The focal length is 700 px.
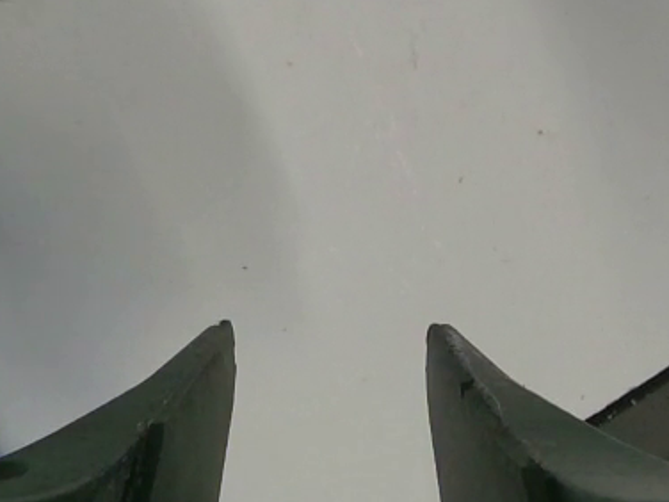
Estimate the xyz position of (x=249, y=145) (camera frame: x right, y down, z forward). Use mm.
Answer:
(-30, -37, 246)

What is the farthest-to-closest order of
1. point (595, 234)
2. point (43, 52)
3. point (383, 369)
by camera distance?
1. point (595, 234)
2. point (383, 369)
3. point (43, 52)

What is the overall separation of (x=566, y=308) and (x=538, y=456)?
0.24 m

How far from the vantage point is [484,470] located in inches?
3.62

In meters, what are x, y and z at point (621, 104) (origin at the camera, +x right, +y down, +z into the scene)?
(0.121, -0.062, 0.293)

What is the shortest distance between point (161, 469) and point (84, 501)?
0.03 metres

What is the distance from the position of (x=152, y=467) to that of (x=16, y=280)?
6.62 inches

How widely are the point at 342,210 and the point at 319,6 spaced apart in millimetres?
73

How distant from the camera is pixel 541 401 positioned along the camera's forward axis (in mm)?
101

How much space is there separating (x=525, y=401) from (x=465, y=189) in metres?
0.18

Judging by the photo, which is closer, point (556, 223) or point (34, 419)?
point (34, 419)

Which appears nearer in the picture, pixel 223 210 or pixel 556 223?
pixel 223 210

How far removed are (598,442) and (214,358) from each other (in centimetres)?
6.7

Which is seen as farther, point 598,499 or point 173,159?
point 173,159

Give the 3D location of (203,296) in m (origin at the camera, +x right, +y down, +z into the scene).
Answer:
(-0.047, 0.016, 0.251)

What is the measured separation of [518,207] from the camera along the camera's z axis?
0.29m

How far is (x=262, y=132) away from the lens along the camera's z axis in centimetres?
24.6

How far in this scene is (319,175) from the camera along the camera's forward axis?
25.6cm

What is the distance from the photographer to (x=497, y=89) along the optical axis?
0.894ft

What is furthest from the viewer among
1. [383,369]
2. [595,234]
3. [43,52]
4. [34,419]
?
[595,234]

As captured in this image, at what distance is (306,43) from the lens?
0.804 ft

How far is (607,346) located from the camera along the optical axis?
1.042ft

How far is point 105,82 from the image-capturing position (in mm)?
226
